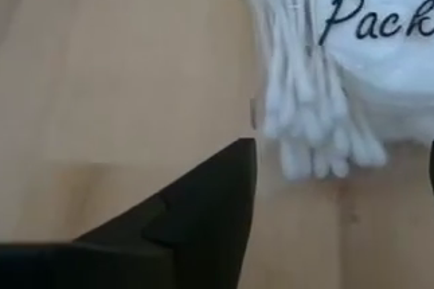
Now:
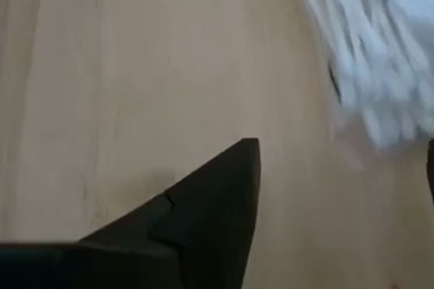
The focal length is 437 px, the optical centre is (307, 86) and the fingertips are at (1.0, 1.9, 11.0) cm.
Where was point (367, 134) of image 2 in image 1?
[280, 165]
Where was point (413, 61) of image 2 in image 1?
[334, 107]
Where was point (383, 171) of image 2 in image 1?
[291, 203]
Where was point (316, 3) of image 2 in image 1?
[266, 35]
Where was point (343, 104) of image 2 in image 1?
[263, 133]
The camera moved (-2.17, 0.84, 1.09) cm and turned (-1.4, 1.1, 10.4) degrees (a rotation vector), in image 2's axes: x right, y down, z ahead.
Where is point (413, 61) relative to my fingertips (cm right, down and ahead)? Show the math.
Same point in image 1: (334, 107)
Lens distortion: small
Corrected for the turn = (334, 107) rotated by (1.4, -1.1, -10.4) degrees = (328, 92)
Parallax in x = 328 − 413 = -85 px
Pixels from centre = 328 − 307 = 21 px
Depth = (focal length × move right − pixels from centre × move ahead) ÷ parallax = (437 × (-2.17) − 21 × 1.09) ÷ (-85) = (-948.29 − 22.89) ÷ (-85) = -971.18 ÷ (-85) = 11.4 cm
Right of the camera = (x − centre x) × depth ÷ focal length = (413 − 307) × 11.4 ÷ 437 = 2.8 cm
Down from the camera = (y − centre y) × depth ÷ focal length = (61 − 86) × 11.4 ÷ 437 = -0.7 cm
Offset = (right, down, depth) − fingertips = (2.8, -0.7, 11.4) − (1.0, 1.9, 11.0) = (1.8, -2.6, 0.4) cm
Between the fingers? no
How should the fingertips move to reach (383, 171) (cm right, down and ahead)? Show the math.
Same point in image 1: (291, 203)
Lens distortion: small
Corrected for the turn = (291, 203) rotated by (1.4, -1.1, -10.4) degrees = (303, 193)
Parallax in x = 303 − 383 = -80 px
Pixels from centre = 303 − 307 = -4 px
Depth = (focal length × move right − pixels from centre × move ahead) ÷ parallax = (437 × (-2.17) − (-4) × 1.09) ÷ (-80) = (-948.29 − (-4.36)) ÷ (-80) = -943.93 ÷ (-80) = 11.8 cm
Right of the camera = (x − centre x) × depth ÷ focal length = (383 − 307) × 11.8 ÷ 437 = 2.1 cm
Down from the camera = (y − centre y) × depth ÷ focal length = (171 − 86) × 11.8 ÷ 437 = 2.3 cm
Offset = (right, down, depth) − fingertips = (2.1, 2.3, 11.8) − (1.0, 1.9, 11.0) = (1.1, 0.4, 0.8) cm
Between the fingers? maybe
